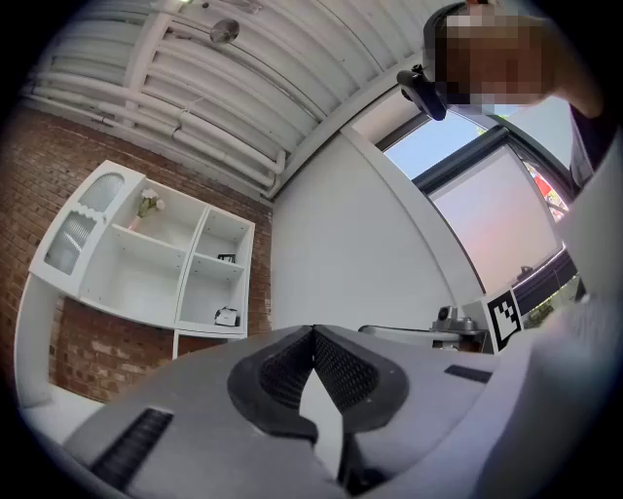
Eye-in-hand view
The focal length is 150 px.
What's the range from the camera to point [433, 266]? I'd say 43.8cm.
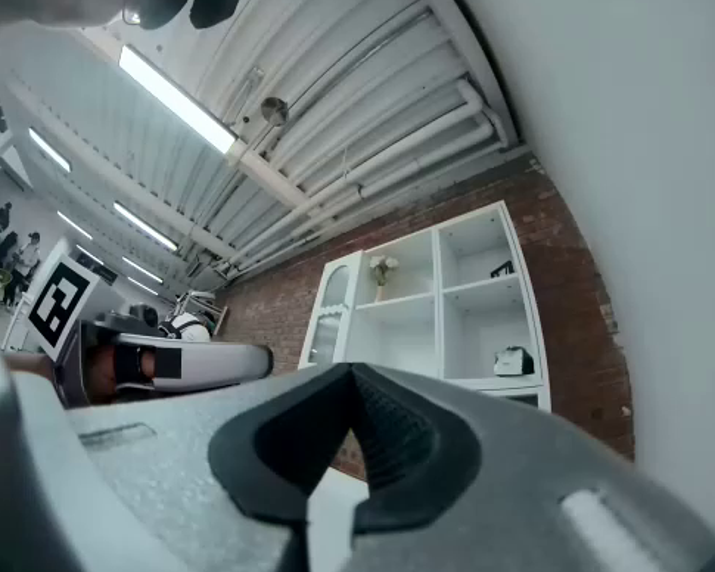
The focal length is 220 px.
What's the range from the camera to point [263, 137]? I'd say 165.0cm.
